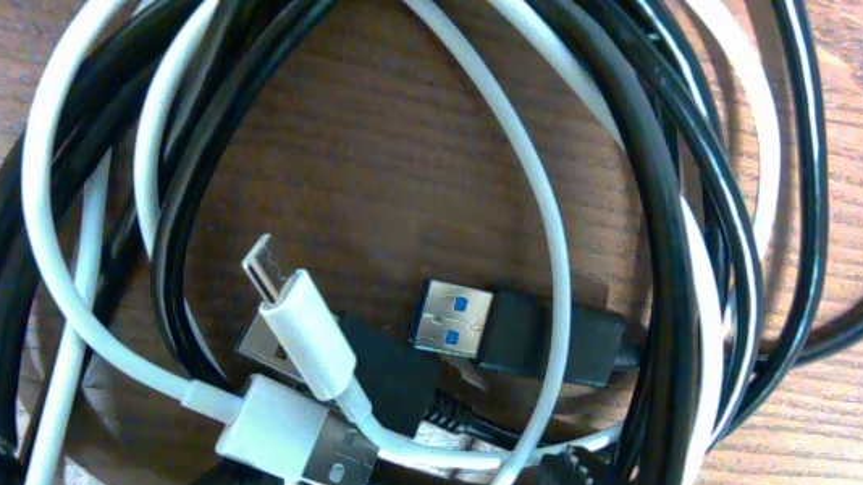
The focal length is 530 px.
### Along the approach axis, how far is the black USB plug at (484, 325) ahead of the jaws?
0.4 in

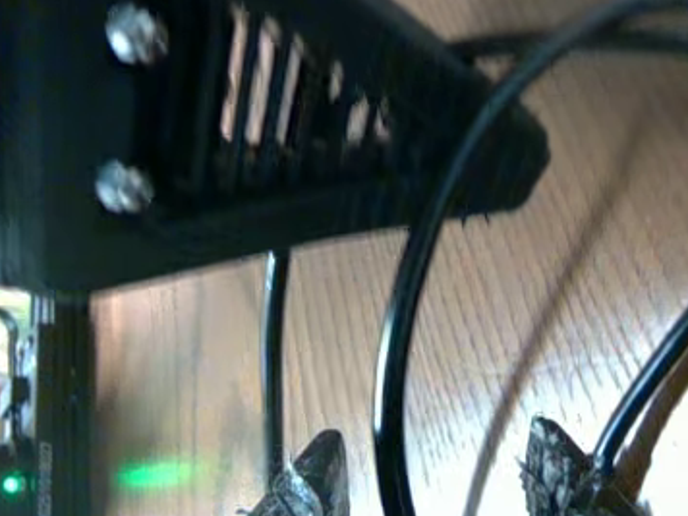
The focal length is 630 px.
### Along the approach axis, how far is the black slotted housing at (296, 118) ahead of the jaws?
0.8 in

